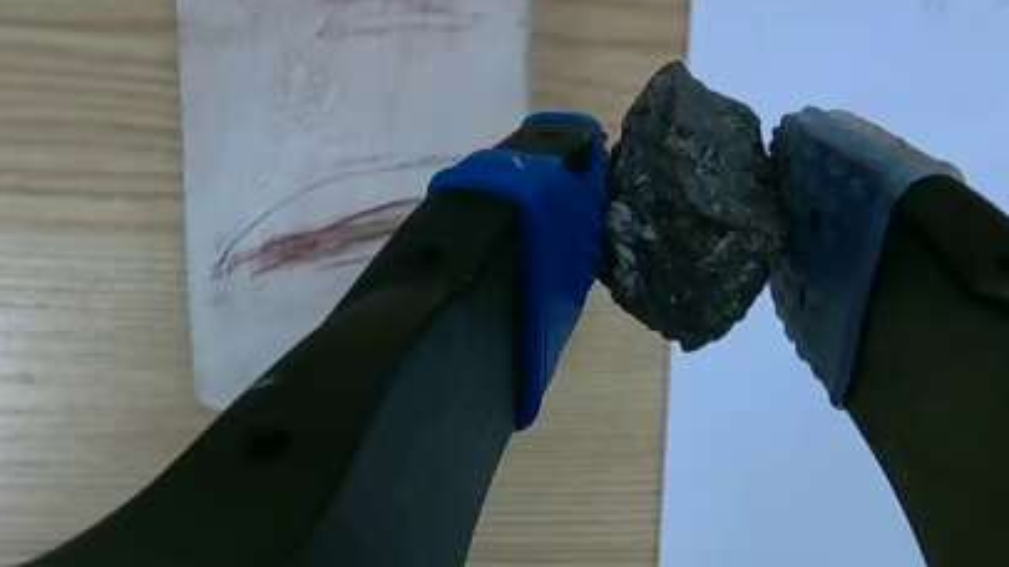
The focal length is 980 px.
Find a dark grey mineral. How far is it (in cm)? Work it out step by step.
Location: (694, 232)
Edges: (625, 309), (751, 112)
Size in pixels = √((751 - 625)² + (309 - 112)²) = 234 px
Actual size ≈ 3.2 cm
Depth = focal length × actual size / size in pixels = 980 × 3.2 / 234 = 13.4 cm
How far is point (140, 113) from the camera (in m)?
0.192
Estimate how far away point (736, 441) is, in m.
0.206
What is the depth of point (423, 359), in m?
0.087
